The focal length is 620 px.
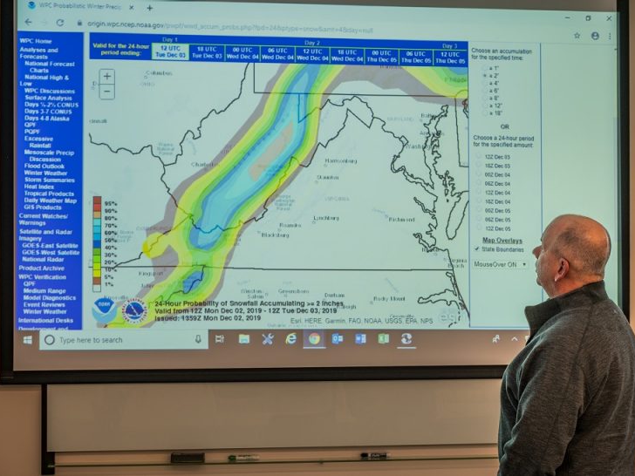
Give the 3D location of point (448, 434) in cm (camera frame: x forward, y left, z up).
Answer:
(252, -53, -80)

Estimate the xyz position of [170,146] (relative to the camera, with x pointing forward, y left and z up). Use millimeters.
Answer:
(2441, 578, 358)

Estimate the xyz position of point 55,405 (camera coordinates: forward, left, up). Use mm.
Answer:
(2406, 1016, -651)

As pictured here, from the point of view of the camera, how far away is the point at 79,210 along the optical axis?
241 cm

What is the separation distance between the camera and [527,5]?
2.56m

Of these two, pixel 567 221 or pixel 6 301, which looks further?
pixel 6 301

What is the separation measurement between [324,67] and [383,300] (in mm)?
965

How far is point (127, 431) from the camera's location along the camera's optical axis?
242 cm

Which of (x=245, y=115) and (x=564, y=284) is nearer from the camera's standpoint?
(x=564, y=284)

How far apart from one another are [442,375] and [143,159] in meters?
1.46

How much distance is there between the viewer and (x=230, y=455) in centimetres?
245

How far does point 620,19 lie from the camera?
2576mm

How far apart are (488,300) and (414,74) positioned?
0.96 metres

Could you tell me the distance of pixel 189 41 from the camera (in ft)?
8.04

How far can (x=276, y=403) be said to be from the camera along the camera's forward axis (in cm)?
247

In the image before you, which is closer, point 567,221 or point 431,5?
point 567,221

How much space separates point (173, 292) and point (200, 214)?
1.06ft

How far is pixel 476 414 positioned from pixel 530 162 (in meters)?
1.05

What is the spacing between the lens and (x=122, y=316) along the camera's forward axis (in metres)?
2.42

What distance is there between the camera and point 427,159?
251 cm

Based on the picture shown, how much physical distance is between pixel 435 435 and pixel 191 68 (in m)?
1.77
